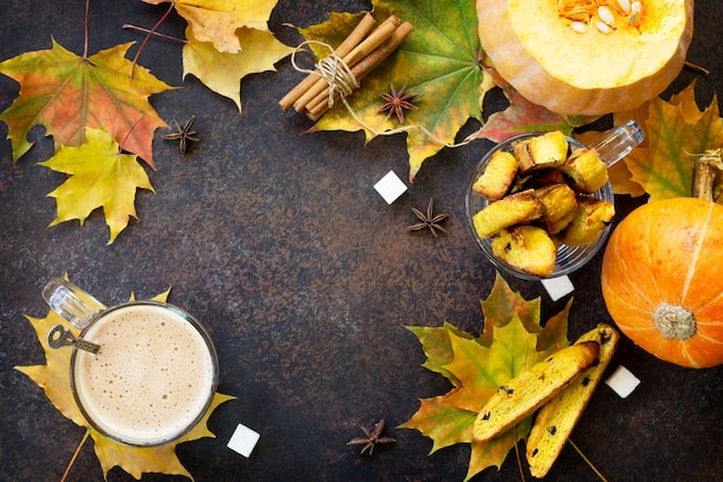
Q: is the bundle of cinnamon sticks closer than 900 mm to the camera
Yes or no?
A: Yes.
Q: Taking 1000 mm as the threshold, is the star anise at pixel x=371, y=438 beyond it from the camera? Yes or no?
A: No.
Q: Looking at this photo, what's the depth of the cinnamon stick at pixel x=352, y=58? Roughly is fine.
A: About 642 mm.
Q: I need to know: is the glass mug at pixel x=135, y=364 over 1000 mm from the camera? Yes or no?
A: No.
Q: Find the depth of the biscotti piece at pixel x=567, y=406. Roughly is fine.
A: About 640 mm.
